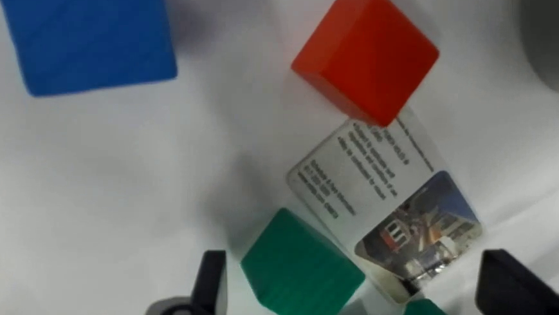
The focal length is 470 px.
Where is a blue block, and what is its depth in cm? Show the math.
Pixel: (89, 28)
Edges: (10, 34), (167, 13)
Span in the image = sqrt((167 - 10)**2 + (34 - 13)**2) = 158 px
Real span ~ 3.0 cm
Depth = focal length * real span / span in the image = 470 * 3.0 / 158 = 8.9 cm
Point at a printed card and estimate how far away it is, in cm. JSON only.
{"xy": [365, 182], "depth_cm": 18.4}
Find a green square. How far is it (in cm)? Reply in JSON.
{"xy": [301, 269], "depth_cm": 15.8}
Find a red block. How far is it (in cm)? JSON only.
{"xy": [368, 57], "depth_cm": 13.8}
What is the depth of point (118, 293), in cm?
17.5
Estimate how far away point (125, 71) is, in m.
0.097
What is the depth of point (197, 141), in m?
0.163
